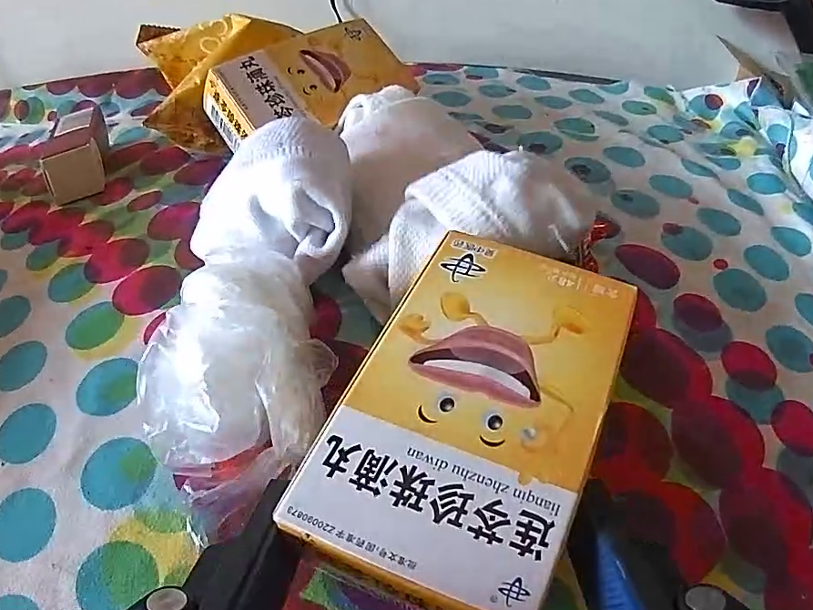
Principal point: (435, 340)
### Write the position of the yellow packet relative to the camera as x, y, z, in centimeters, using the axes x right, y down, z forward.
-11.0, -12.4, 22.3

